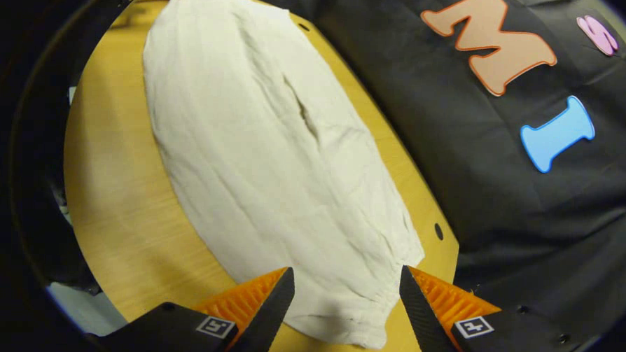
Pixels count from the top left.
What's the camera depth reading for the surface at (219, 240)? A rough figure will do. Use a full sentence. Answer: Along the camera's viewing axis, the surface at (219, 240) is 191 mm out.
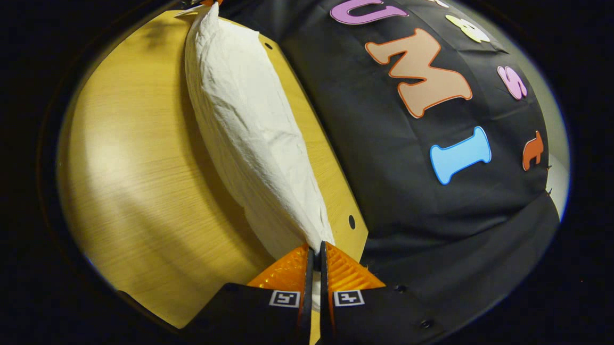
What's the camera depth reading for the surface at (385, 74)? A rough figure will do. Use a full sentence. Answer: Along the camera's viewing axis, the surface at (385, 74) is 442 mm out.
